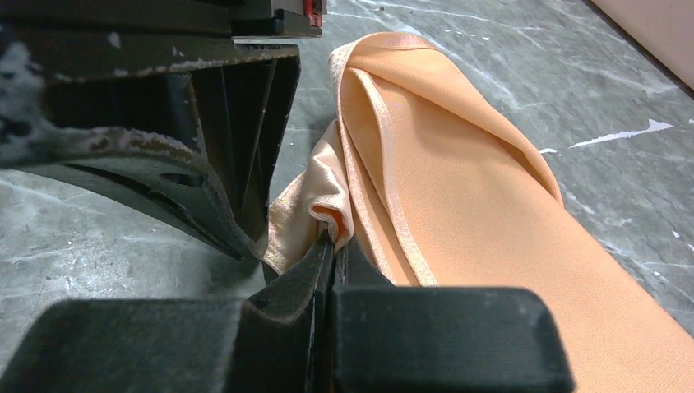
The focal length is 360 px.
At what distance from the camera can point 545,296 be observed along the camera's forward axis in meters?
0.157

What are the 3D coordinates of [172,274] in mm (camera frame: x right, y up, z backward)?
(-69, -31, -142)

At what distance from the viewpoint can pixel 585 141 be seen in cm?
22.4

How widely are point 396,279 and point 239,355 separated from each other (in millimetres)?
125

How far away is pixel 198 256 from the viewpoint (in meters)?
0.147

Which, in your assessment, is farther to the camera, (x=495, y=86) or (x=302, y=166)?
(x=495, y=86)

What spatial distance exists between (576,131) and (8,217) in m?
0.299

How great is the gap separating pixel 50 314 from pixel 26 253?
0.454ft

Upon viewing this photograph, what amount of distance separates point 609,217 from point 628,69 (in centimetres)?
15.6

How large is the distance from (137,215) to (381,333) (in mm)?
148

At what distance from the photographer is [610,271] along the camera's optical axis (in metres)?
0.161

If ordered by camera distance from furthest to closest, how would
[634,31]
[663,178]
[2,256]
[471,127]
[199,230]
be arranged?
[634,31] > [663,178] > [471,127] > [2,256] > [199,230]

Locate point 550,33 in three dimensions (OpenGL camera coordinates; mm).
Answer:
(163, 131, -279)

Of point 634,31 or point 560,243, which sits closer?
point 560,243

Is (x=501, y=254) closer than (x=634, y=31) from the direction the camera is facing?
Yes

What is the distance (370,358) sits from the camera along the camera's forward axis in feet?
0.099

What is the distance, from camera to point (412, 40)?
19.5cm

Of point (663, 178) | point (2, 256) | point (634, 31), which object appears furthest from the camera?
point (634, 31)

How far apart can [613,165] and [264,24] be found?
236mm

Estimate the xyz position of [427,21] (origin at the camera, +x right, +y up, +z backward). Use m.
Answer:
(0.058, 0.126, -0.255)

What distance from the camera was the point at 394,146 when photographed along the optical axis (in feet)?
0.576

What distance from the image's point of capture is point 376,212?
16.6 centimetres

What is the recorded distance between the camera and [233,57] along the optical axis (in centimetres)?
6.9
